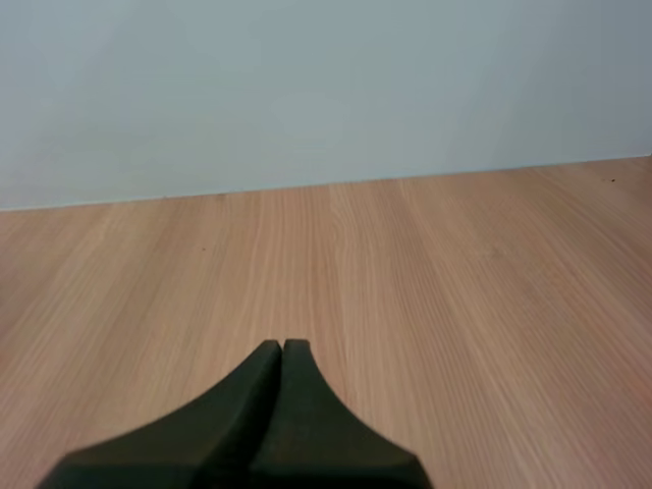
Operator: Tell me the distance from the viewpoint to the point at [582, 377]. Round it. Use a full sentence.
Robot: Looking through the camera, the point at [582, 377] is about 24 cm away.
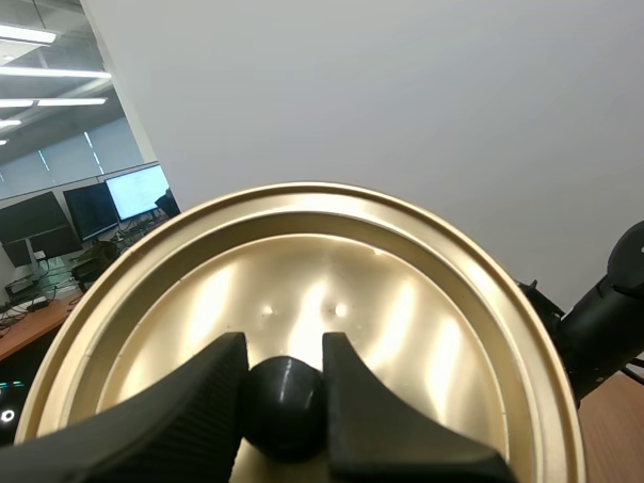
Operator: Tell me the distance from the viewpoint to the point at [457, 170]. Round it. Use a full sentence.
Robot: Looking through the camera, the point at [457, 170] is about 57 cm away.
